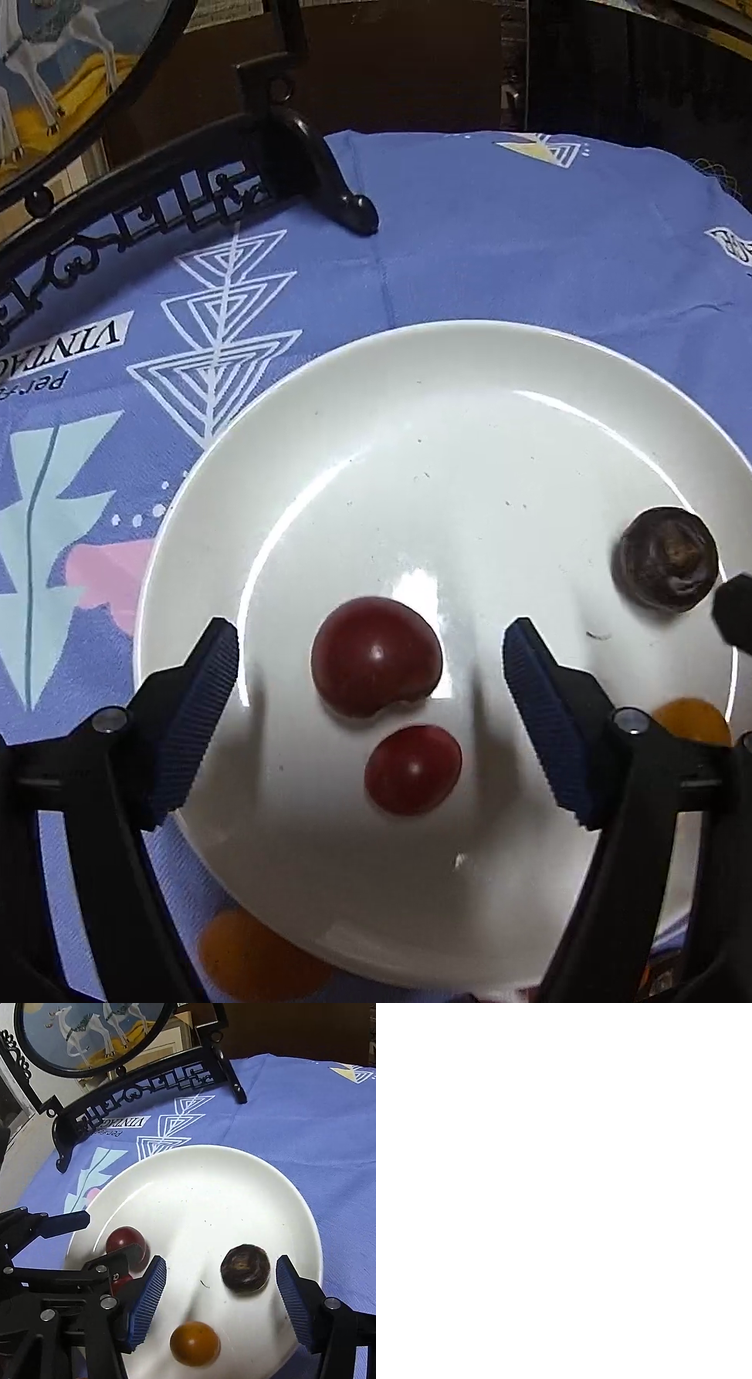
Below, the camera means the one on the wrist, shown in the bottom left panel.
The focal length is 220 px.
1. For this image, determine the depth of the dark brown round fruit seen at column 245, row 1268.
In this image, the depth of the dark brown round fruit seen at column 245, row 1268 is roughly 6.2 inches.
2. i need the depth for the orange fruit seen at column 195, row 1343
The estimated depth of the orange fruit seen at column 195, row 1343 from the camera is 5.0 inches.
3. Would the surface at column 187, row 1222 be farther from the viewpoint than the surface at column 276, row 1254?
yes
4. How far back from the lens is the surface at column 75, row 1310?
The image puts the surface at column 75, row 1310 at a depth of 3.5 inches.
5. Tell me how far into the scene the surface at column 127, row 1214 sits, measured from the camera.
Looking through the camera, the surface at column 127, row 1214 is about 10.2 inches away.
